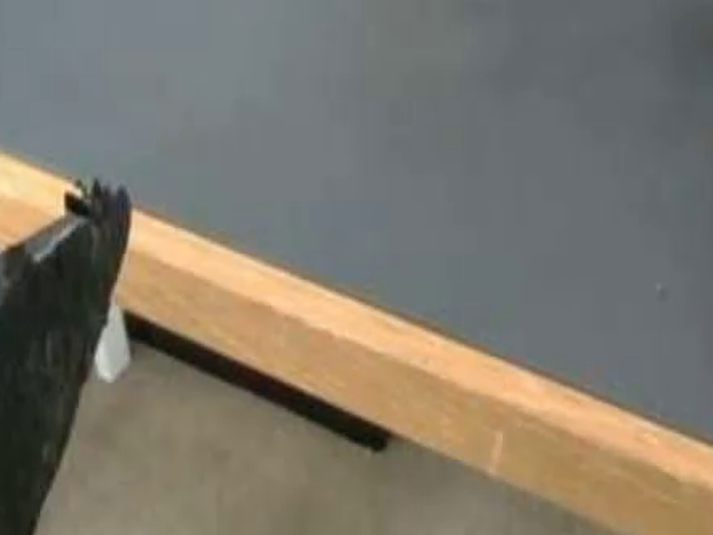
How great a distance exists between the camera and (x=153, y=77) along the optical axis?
36.7 cm

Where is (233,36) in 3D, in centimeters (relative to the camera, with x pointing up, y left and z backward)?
(8.8, 6.2, -39.5)

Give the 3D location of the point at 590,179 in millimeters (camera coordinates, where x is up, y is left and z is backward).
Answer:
(27, -96, -315)

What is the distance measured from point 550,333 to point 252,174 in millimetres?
128

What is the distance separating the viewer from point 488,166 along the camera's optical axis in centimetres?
32.0

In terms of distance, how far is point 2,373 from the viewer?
0.313 ft

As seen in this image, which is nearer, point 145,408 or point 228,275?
point 228,275

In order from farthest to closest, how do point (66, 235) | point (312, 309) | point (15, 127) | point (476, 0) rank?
point (476, 0) → point (15, 127) → point (312, 309) → point (66, 235)

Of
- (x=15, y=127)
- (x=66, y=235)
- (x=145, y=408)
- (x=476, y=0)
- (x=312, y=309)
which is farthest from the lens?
(x=145, y=408)

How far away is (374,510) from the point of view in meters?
1.23

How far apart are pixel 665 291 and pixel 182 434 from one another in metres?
1.16

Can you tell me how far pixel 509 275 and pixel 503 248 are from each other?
0.01 meters

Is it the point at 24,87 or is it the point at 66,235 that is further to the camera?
the point at 24,87

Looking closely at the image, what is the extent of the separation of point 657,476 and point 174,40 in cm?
27.4

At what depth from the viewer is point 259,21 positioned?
16.01 inches

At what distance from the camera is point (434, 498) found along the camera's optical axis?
4.098 ft

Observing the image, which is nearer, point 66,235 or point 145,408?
point 66,235

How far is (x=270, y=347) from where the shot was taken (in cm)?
28.5

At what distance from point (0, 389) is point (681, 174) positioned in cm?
28.6

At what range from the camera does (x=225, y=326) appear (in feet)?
0.95

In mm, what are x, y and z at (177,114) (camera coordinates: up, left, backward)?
(50, 78, -345)

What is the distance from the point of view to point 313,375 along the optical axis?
281mm

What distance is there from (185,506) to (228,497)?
0.220 feet
